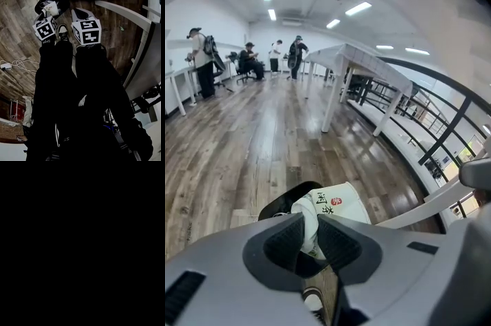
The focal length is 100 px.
- Pick the nearer of the crumpled white paper cup at pixel 339,204 and the wooden floor at pixel 246,139.
= crumpled white paper cup
- is the camera less than 30 cm away from the spot at pixel 266,151
Reply YES or NO.
= NO
- Tell me the distance from the viewpoint to the spot at pixel 391,206. Use cm. Digits only.
= 67
- The spot at pixel 403,180 is how far from the camera (cm)? Digits only.
= 89
- The spot at pixel 360,116 is how far from the camera (cm)? Digits only.
= 168
- closer to camera: the spot at pixel 385,78 or the spot at pixel 231,97?
= spot at pixel 385,78
